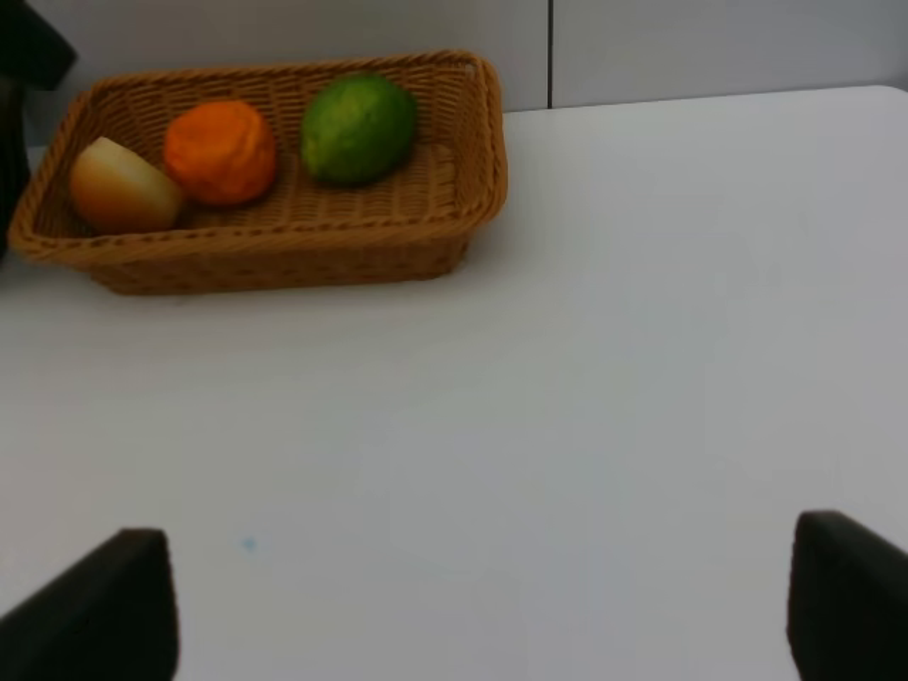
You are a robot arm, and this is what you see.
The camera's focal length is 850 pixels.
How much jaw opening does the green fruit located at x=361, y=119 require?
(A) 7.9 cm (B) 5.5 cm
A
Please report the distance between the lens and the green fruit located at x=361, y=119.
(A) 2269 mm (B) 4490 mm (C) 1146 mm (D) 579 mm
D
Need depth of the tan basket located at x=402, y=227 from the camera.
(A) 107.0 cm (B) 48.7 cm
B
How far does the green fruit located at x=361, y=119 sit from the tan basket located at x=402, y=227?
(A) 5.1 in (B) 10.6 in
A
